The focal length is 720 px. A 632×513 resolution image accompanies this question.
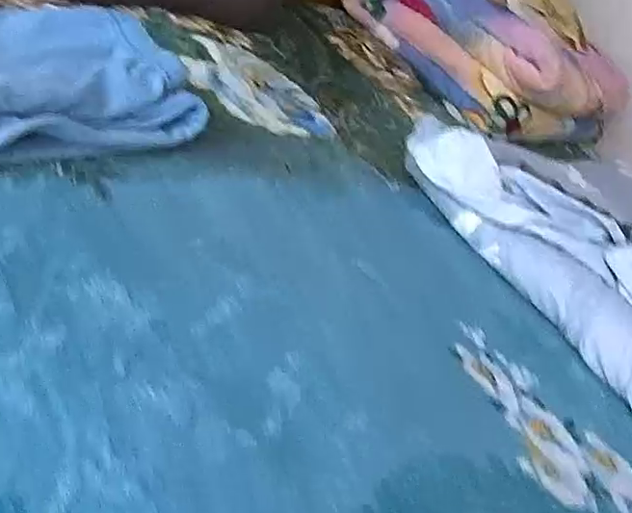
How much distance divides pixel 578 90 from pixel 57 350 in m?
1.117

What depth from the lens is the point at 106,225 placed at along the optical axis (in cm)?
43.2

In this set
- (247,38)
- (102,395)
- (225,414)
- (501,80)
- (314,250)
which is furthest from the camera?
(501,80)

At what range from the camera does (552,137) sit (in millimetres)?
1337

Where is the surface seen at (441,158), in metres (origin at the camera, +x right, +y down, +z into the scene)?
(0.130, -0.103, 0.736)

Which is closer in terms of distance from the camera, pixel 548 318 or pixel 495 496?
pixel 495 496

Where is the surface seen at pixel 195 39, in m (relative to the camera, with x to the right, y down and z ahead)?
(-0.136, -0.254, 0.800)

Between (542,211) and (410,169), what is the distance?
152 mm

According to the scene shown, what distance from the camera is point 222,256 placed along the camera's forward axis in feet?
1.568

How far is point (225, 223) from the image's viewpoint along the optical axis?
20.29 inches

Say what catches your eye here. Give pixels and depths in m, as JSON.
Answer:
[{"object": "folded patterned quilt", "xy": [487, 47], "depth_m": 1.168}, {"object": "teal flowered bedspread", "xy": [92, 374], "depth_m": 0.328}, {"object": "folded light-blue garment", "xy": [44, 81], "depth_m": 0.466}]

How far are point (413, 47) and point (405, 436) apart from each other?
0.944 metres

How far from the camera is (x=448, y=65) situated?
1.204 metres

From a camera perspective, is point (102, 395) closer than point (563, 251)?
Yes

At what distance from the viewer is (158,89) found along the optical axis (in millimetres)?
536

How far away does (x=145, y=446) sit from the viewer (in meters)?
0.312

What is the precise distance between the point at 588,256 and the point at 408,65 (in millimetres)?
638

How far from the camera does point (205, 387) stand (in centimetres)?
36.7
